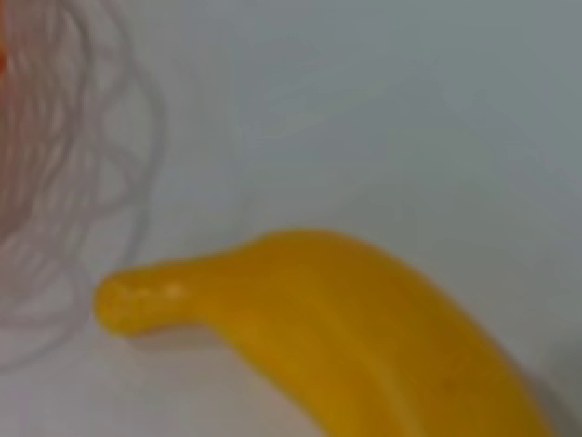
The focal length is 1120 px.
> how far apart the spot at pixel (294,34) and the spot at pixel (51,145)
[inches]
2.7
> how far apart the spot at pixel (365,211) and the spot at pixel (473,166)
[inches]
1.1
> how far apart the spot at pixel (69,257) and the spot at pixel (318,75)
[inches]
3.0
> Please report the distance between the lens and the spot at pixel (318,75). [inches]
11.1
